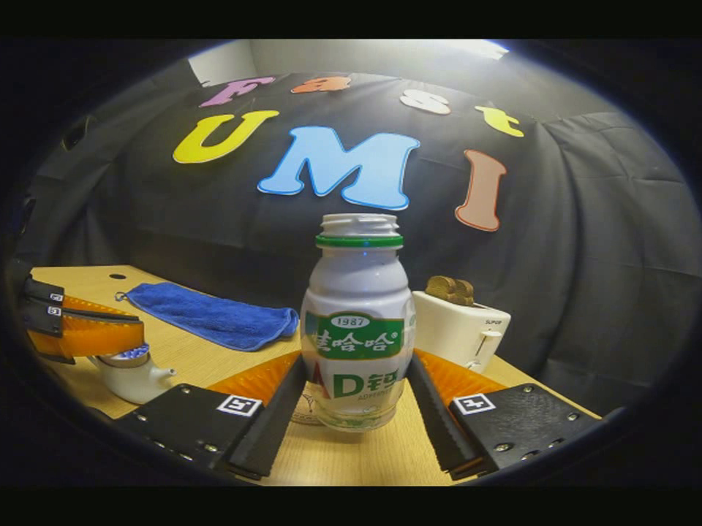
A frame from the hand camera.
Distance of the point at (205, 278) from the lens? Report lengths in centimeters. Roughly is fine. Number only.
50
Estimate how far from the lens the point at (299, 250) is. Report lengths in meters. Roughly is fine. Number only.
0.50
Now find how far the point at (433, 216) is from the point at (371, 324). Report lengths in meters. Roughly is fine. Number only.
0.48
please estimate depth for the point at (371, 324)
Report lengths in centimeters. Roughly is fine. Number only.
10
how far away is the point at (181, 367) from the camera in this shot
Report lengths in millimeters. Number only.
176
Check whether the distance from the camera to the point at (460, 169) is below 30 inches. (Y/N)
Y
